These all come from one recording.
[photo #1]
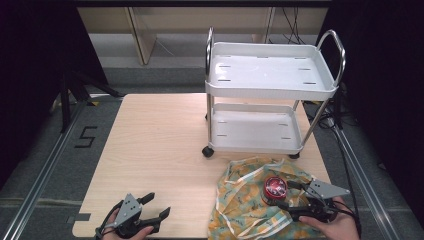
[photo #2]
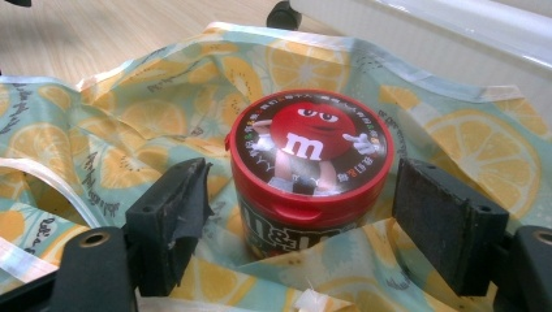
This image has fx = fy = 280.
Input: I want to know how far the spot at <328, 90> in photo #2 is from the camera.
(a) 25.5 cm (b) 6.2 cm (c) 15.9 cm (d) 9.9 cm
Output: c
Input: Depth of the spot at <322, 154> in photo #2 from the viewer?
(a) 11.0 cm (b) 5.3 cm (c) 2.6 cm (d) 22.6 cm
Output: a
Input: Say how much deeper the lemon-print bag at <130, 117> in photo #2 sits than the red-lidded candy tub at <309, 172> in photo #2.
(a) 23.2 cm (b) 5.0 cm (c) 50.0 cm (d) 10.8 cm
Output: d
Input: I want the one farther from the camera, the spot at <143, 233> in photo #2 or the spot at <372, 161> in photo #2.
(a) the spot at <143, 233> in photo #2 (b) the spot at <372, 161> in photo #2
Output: b
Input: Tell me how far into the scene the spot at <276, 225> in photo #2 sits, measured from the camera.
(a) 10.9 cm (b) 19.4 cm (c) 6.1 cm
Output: a
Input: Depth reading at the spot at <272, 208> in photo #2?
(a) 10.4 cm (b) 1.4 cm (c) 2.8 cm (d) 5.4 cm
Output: a
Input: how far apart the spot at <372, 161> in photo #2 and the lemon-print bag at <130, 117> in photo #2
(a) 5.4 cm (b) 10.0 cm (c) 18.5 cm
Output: c
